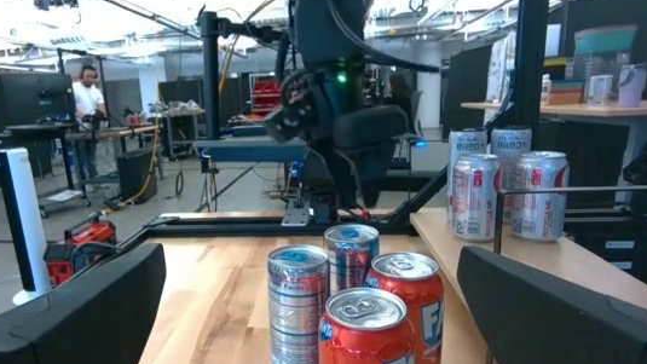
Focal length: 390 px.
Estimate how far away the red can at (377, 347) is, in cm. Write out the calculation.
Real size ≈ 6.1 cm
Edge pixels: (318, 347), (412, 347)
Size in the image = 412 − 318 = 94 px
Distance from the camera = focal length × real size ÷ size in the image = 390 × 6.1 ÷ 94 = 25.3 cm
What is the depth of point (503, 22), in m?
4.47
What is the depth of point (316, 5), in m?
0.32
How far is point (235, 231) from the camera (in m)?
0.80
